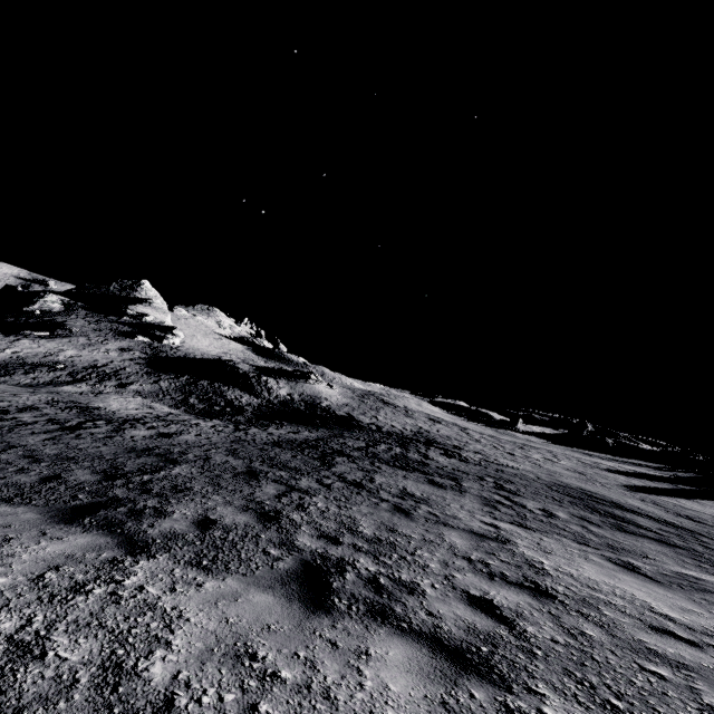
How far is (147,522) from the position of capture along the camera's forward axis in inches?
216

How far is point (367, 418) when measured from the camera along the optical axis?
33531mm

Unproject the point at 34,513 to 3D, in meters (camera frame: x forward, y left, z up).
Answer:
(5.42, 4.90, -2.38)

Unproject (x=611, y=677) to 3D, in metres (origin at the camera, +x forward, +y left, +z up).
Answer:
(3.03, -2.16, -2.72)

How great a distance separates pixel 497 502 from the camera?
10.3 m

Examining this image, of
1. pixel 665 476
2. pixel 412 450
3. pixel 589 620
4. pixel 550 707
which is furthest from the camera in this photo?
pixel 665 476

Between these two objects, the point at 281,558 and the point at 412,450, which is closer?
the point at 281,558

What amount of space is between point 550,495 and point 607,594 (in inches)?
348

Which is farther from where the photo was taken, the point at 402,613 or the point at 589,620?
the point at 589,620

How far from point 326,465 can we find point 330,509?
5.04 metres

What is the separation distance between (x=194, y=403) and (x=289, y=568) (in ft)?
90.2

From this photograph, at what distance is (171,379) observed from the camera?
3456cm

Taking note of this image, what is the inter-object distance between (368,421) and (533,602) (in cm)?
2807

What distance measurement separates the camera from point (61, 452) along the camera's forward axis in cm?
959

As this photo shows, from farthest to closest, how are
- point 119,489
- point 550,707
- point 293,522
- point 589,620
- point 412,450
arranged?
point 412,450 → point 119,489 → point 293,522 → point 589,620 → point 550,707

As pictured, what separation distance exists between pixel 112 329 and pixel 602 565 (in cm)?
6288

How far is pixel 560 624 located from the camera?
3.83m

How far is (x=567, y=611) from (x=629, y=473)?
98.5 feet

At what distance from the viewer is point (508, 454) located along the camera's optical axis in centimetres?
2419

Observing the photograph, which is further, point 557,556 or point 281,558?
point 557,556

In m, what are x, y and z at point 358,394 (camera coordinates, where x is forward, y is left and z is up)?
(51.31, -0.24, -5.37)

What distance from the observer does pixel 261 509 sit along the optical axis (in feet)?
21.7

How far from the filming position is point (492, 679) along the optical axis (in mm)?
2811
